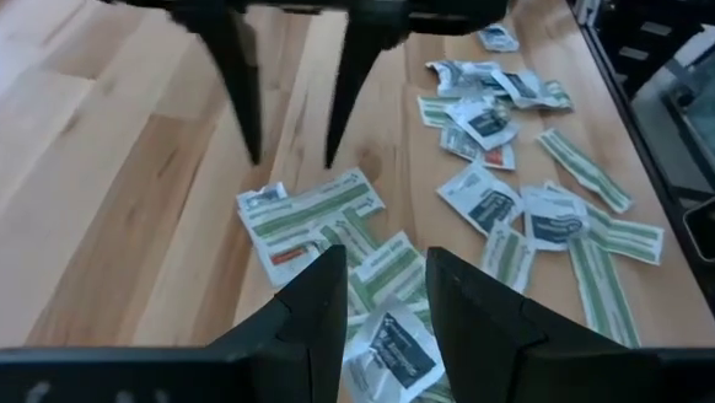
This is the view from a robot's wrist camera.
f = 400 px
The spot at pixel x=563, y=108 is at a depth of 0.37 m.
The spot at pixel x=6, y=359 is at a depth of 0.03 m.
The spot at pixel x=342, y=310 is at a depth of 0.09 m.
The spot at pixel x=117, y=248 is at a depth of 0.21 m.
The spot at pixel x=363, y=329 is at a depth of 0.21 m.
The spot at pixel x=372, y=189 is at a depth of 0.27 m.
